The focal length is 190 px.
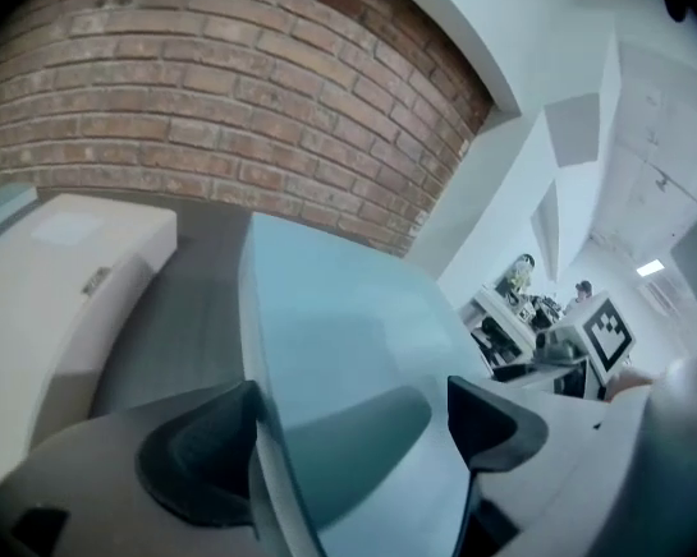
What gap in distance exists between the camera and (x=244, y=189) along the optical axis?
0.426 m

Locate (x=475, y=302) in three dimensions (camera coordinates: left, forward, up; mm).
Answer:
(-744, 1006, -134)

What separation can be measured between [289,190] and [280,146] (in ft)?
0.376

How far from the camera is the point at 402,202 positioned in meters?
0.636

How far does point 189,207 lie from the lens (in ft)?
1.133

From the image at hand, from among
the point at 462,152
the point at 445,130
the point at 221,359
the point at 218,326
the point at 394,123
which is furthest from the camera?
the point at 462,152

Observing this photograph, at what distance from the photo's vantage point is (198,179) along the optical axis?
362mm

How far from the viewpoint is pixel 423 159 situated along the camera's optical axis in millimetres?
557

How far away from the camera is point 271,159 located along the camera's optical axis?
410 millimetres

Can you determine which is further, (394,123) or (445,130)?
(445,130)

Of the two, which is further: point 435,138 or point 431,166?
point 431,166

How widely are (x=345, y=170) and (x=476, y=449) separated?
1.910 ft

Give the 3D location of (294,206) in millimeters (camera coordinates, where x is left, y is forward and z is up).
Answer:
(147, 507, 199)

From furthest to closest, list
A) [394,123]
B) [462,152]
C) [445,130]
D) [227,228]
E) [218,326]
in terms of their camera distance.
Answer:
[462,152] → [445,130] → [394,123] → [227,228] → [218,326]

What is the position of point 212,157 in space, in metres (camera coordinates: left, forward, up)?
(0.306, 0.349, 0.277)

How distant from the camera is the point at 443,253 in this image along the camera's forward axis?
660mm

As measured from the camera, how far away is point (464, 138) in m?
0.550

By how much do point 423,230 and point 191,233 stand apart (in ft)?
2.439

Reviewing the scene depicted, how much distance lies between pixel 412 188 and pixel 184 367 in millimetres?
720

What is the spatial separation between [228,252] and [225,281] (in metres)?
0.076

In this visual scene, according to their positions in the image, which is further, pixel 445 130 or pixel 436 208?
pixel 436 208

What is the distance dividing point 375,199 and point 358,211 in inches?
2.60

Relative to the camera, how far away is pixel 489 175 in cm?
52.3
